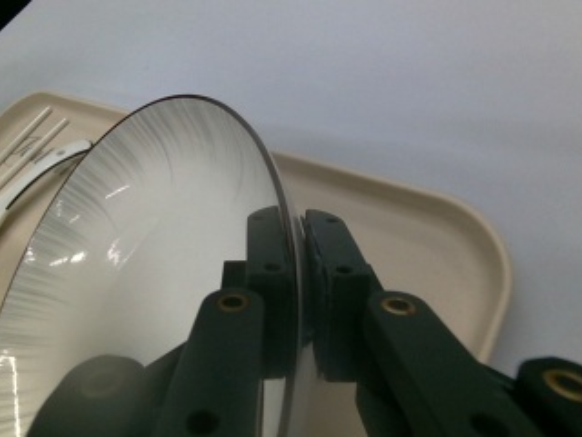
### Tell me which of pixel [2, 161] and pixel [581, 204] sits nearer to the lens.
Pixel [581, 204].

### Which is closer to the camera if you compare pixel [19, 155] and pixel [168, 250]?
Pixel [168, 250].

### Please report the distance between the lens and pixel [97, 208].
Approx. 17.8 centimetres.

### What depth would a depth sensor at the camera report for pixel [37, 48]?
Approx. 39.4 centimetres.

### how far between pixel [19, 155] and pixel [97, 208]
Approx. 16.8 centimetres.

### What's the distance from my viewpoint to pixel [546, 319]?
Approx. 14.0 centimetres.

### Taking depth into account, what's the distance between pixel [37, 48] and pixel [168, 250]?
Approx. 37.9 centimetres.

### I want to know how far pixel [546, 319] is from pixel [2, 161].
Approx. 35.4 centimetres.

